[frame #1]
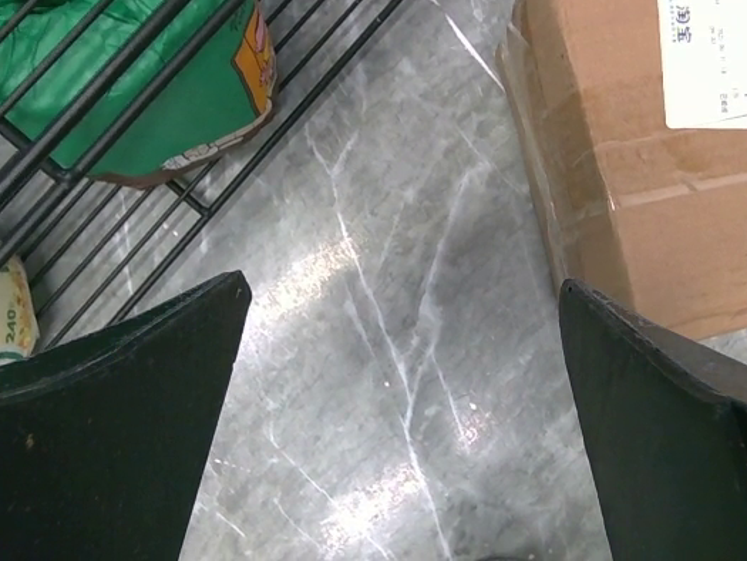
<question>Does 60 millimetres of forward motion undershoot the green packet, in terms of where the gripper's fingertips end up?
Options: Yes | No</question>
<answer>Yes</answer>
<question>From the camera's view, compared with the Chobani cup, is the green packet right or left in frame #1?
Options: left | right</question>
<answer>right</answer>
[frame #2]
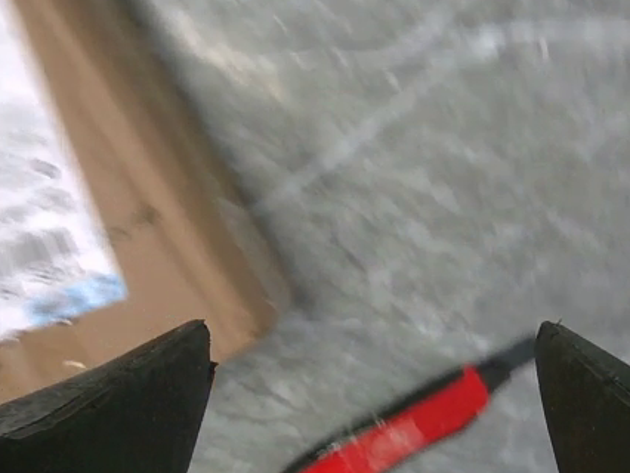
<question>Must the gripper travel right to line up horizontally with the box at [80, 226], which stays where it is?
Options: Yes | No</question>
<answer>No</answer>
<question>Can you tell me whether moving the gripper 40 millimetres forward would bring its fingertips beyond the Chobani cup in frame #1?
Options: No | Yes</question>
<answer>No</answer>
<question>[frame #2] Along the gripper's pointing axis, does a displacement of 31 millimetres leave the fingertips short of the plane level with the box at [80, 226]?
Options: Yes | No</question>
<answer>Yes</answer>
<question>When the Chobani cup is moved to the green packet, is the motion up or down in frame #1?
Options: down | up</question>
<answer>up</answer>
